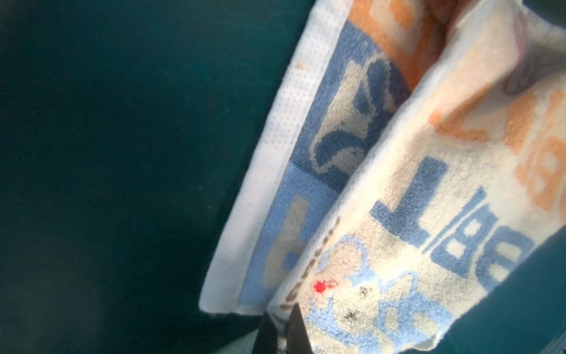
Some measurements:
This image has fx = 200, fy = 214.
**Question:** Looking at this photo, what's the depth of the surface at (396, 65)? Roughly is fine.
**Answer:** 9 cm

**Question:** Which is nearer in depth, the surface at (400, 325) or the surface at (263, 298)?
**Answer:** the surface at (263, 298)

**Question:** Let me know whether the surface at (322, 138) is farther from the camera than 17 cm. Answer yes or no.
**Answer:** no

